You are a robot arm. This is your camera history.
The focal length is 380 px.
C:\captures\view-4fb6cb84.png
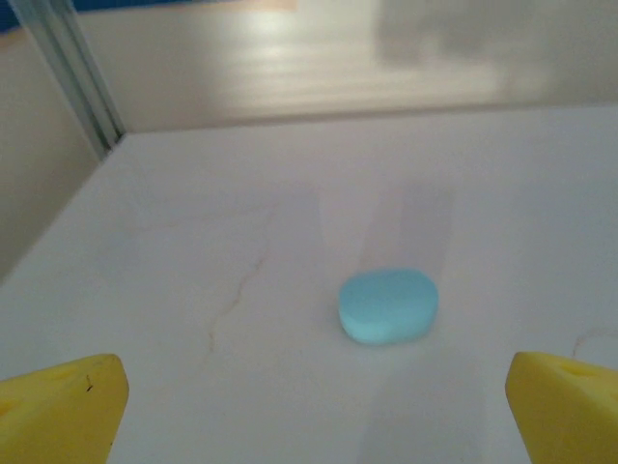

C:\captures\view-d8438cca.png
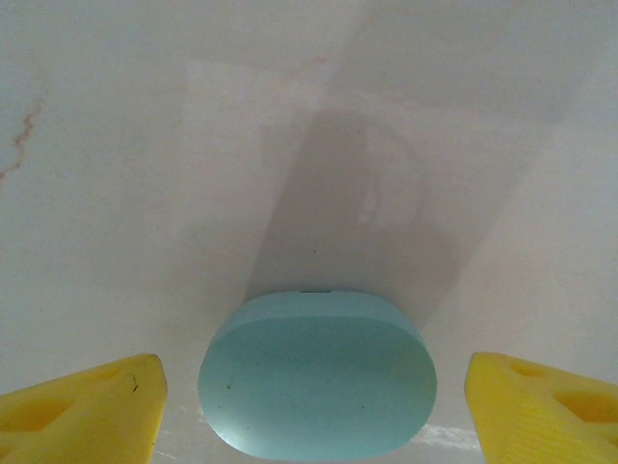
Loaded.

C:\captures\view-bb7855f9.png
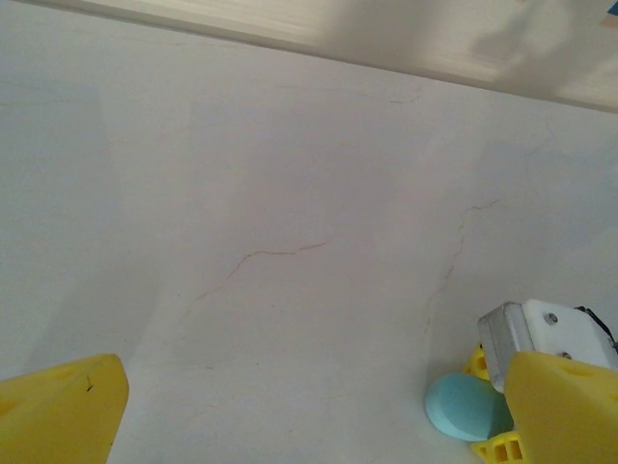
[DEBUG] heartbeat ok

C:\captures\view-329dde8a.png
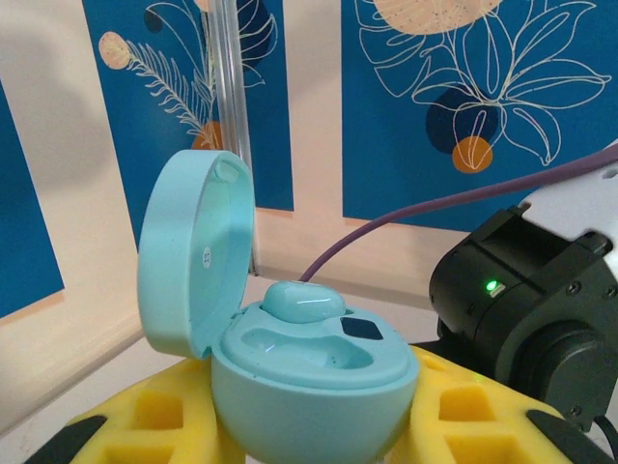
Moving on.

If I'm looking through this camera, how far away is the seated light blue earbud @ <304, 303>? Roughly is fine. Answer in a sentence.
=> From the viewpoint of this photo, the seated light blue earbud @ <304, 303> is 8cm away.
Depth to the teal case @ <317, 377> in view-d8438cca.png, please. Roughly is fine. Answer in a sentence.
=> The camera's distance to the teal case @ <317, 377> in view-d8438cca.png comes out to 9cm.
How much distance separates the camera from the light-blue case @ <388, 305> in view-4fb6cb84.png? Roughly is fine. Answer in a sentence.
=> Relative to the camera, the light-blue case @ <388, 305> in view-4fb6cb84.png sits at a depth of 22cm.
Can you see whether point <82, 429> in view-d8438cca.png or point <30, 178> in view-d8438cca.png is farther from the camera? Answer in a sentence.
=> Comparing point <30, 178> in view-d8438cca.png and point <82, 429> in view-d8438cca.png, the more distant object is point <30, 178> in view-d8438cca.png.
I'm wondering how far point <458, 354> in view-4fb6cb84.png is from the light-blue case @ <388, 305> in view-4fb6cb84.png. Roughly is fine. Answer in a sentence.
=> The estimated distance from point <458, 354> in view-4fb6cb84.png to the light-blue case @ <388, 305> in view-4fb6cb84.png is 5cm.
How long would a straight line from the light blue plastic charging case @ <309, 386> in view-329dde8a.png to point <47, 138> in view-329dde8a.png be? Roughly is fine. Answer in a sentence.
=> The segment joining the light blue plastic charging case @ <309, 386> in view-329dde8a.png and point <47, 138> in view-329dde8a.png has a length of 56cm.
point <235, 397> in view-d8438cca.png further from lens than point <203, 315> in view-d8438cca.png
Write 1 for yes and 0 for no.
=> 0
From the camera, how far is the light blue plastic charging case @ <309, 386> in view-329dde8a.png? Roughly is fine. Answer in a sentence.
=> Along the camera's viewing axis, the light blue plastic charging case @ <309, 386> in view-329dde8a.png is 6cm out.
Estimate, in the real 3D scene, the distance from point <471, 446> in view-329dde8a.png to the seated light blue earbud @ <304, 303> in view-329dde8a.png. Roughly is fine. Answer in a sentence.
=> As the crow flies, point <471, 446> in view-329dde8a.png to the seated light blue earbud @ <304, 303> in view-329dde8a.png is 4cm.
